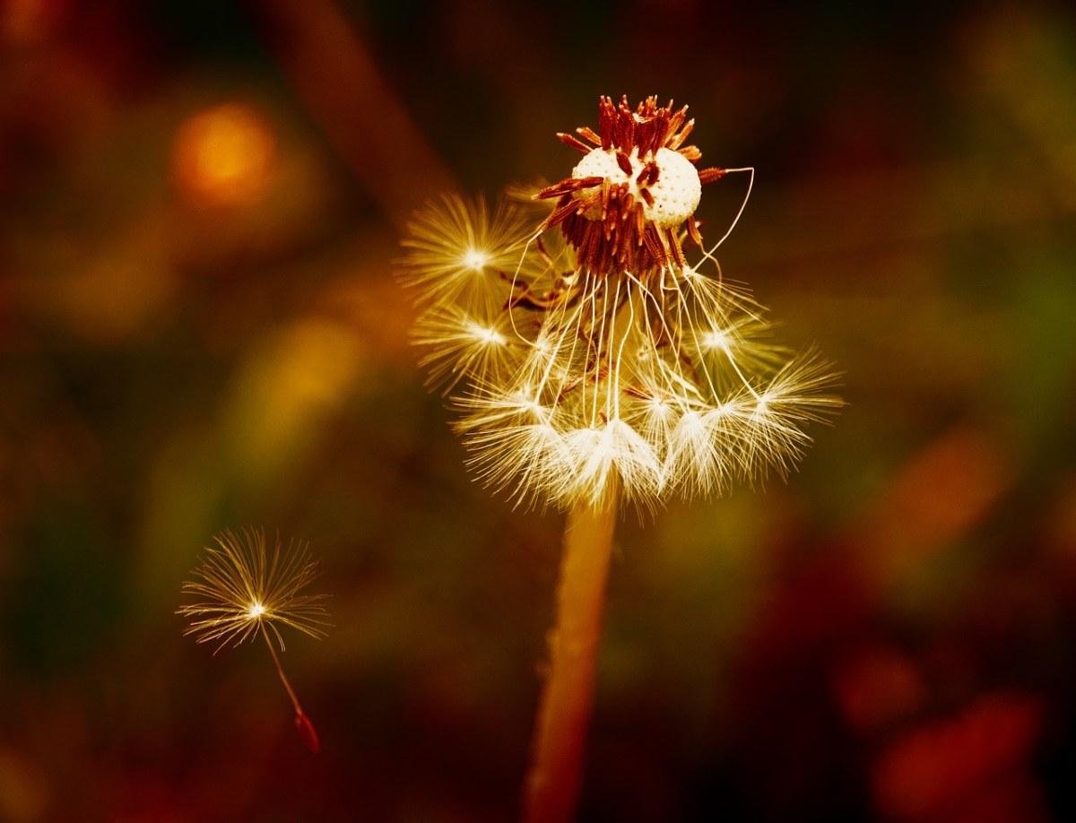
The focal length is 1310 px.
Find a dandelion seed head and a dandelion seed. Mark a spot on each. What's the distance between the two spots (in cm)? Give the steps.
Dandelion seed head: at (607, 333), depth ≈ 7.7 cm
Dandelion seed: at (256, 602), depth ≈ 7.7 cm
Offset in the image plane ≈ 2.6 cm
Depth offset = 7.7 − 7.7 = 0.0 cm
Total distance = √(offset in the image plane² + depth offset²) = √(2.6² + 0.0²) = 2.6 cm
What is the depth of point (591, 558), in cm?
7.7
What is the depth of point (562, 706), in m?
0.08
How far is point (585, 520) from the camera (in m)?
0.08
